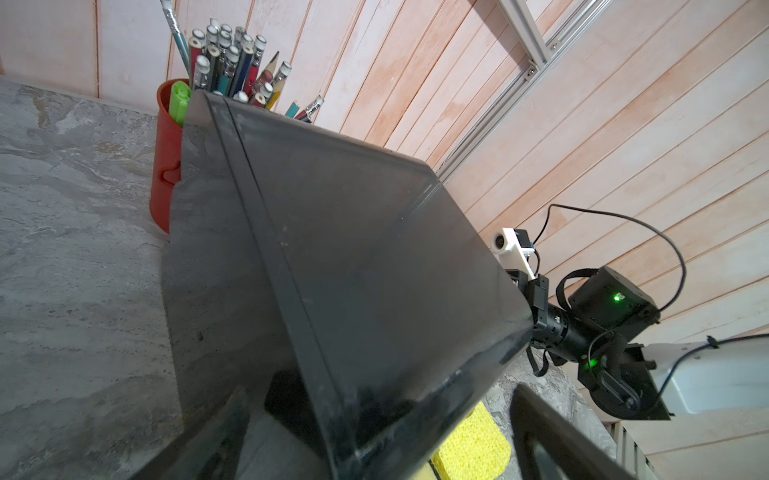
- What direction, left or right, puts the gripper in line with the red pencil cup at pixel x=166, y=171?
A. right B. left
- B
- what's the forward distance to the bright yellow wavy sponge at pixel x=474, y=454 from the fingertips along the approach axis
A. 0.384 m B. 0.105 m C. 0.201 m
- B
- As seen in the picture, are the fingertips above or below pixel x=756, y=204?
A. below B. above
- A
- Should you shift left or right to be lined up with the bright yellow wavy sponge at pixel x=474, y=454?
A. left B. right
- B
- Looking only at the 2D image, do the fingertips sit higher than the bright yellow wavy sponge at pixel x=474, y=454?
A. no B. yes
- B
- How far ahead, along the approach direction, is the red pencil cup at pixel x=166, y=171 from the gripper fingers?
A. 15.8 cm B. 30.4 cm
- A
